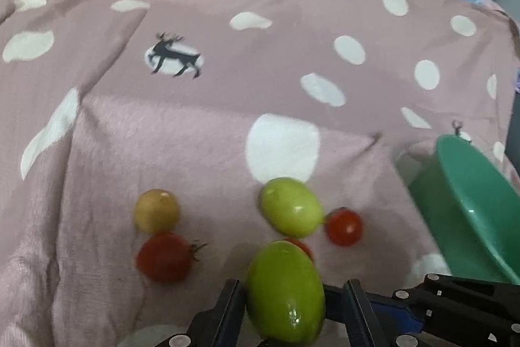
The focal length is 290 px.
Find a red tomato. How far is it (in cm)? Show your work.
Location: (343, 224)
Edges: (336, 209), (352, 245)
Apparent size = √((352 - 336)² + (245 - 209)²) = 39 px
Real size ≈ 2.9 cm
Depth = focal length · real size / apparent size = 290 · 2.9 / 39 = 21.6 cm
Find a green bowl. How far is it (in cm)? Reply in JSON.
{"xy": [511, 246], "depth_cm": 30.7}
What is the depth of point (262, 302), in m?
0.11
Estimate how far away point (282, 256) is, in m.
0.12
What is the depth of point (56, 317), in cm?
9.6
